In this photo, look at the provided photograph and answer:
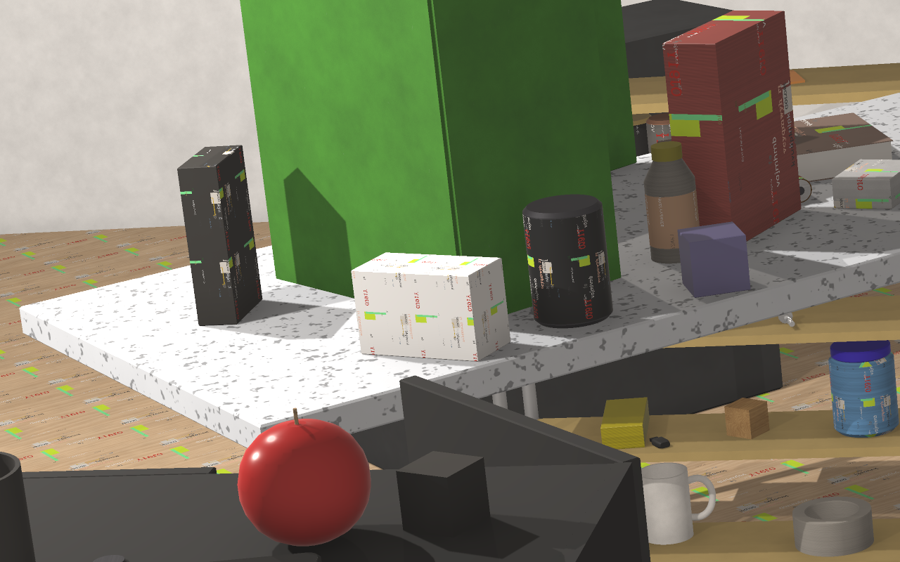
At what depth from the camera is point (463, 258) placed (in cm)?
294.0

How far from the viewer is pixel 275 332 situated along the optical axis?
3069 millimetres

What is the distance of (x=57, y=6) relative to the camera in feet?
21.859

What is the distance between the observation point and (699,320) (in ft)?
9.833

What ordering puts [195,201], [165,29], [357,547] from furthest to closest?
[165,29], [195,201], [357,547]

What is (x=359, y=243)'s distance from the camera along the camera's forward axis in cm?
312.4

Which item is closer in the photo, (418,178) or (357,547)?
(357,547)

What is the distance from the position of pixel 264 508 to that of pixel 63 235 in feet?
15.867

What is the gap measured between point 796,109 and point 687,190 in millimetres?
3252

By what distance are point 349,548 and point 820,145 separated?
1.512 metres

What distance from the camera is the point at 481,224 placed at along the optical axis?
3.006 meters

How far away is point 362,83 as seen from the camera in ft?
10.014

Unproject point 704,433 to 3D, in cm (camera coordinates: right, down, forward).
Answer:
(35.3, 21.1, 448.5)

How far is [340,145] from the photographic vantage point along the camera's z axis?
310.8 cm

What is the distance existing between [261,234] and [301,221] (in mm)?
3400

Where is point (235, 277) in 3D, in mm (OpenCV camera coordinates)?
(-206, -3, 3113)

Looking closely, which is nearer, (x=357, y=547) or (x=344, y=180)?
(x=357, y=547)

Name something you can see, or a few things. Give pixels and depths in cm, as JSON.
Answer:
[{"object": "bottle", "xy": [669, 201], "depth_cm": 313.2}]
